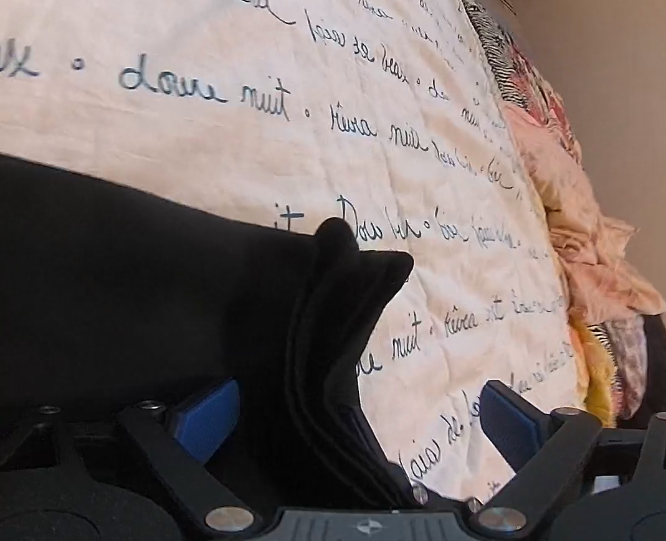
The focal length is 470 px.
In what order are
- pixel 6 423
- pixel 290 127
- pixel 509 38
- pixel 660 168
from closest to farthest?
1. pixel 6 423
2. pixel 290 127
3. pixel 509 38
4. pixel 660 168

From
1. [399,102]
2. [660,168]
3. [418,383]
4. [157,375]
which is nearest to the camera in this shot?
[157,375]

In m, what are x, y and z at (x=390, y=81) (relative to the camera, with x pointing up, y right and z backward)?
(0.147, 0.043, -0.338)

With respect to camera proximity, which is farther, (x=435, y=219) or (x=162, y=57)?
(x=435, y=219)

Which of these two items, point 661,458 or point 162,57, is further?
point 162,57

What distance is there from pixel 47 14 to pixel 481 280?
356mm

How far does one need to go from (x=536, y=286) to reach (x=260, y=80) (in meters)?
0.392

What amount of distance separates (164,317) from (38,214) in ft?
0.175

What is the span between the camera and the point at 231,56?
20.7cm

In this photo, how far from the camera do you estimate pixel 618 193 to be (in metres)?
1.711

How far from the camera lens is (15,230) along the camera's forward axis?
114mm

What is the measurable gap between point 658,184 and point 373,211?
191.6cm

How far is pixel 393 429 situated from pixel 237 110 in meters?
0.179

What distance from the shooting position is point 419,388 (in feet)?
0.898

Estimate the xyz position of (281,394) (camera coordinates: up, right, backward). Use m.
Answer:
(-0.043, -0.018, -0.157)

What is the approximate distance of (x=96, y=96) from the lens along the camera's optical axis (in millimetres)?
148

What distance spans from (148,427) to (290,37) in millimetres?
234

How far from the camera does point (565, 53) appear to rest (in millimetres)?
1783

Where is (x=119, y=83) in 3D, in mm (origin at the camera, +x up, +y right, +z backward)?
(72, -84, -157)

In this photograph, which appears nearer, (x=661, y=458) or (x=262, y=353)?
(x=661, y=458)

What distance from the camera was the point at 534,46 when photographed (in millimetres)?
1868

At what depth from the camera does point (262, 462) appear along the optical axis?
0.481ft

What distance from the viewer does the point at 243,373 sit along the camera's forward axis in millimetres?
154
